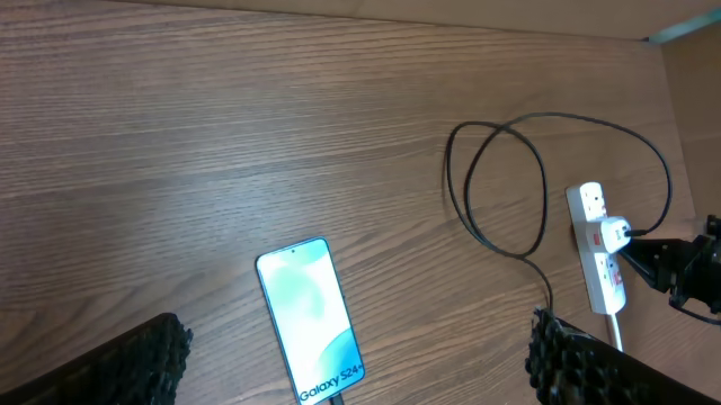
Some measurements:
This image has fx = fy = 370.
If the end effector travels 10 cm straight along where it's pointed, does it stop short of the phone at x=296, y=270?
=> yep
I need to center on the phone. Shift left or right?
=> left
